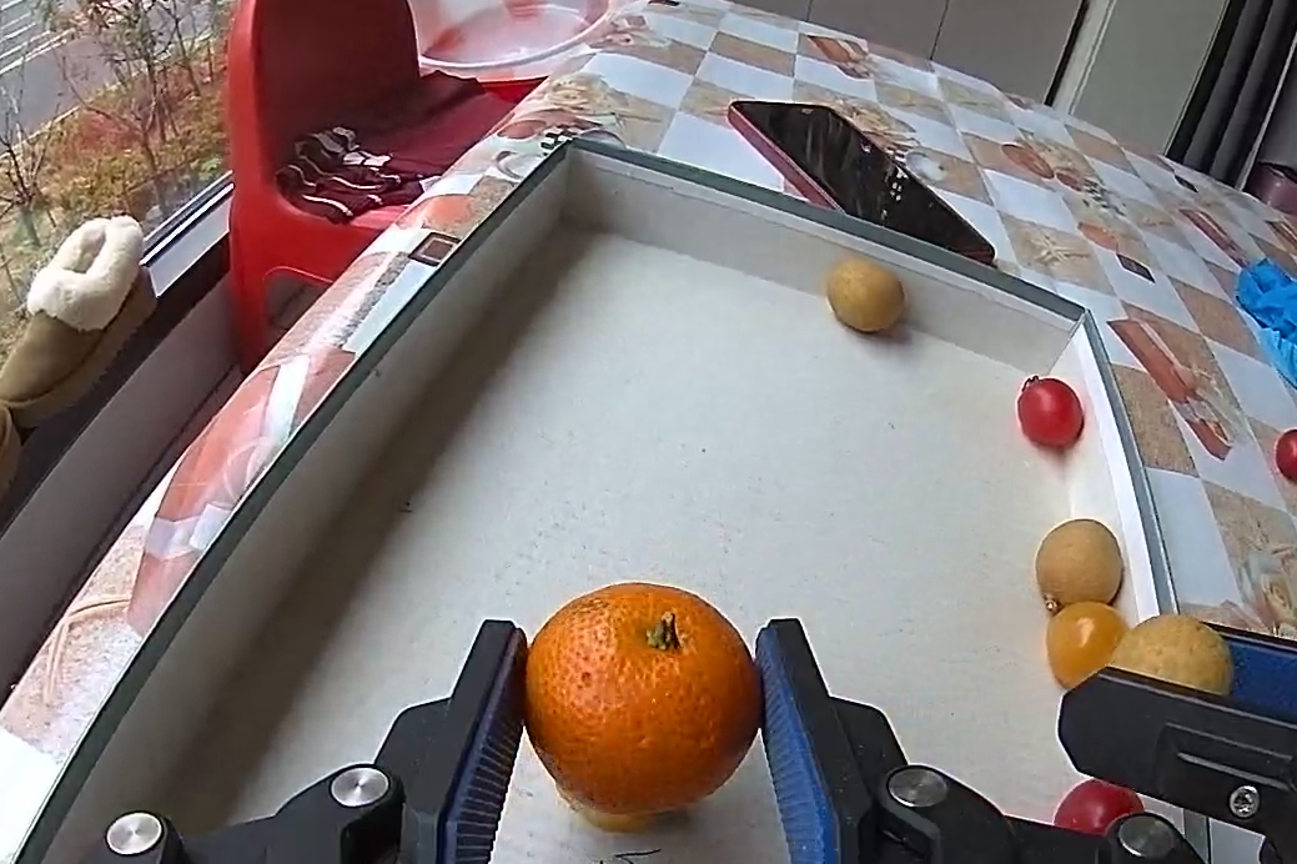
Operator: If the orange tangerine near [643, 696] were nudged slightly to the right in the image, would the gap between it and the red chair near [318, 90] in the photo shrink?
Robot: No.
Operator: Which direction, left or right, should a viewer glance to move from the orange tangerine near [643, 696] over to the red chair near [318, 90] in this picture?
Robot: Left.
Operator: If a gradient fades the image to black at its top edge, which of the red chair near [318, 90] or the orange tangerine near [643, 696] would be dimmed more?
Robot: The red chair.
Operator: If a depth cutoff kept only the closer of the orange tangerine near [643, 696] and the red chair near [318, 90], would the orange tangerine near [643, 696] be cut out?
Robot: No.
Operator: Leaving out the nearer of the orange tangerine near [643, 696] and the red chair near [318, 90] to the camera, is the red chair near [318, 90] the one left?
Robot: Yes.
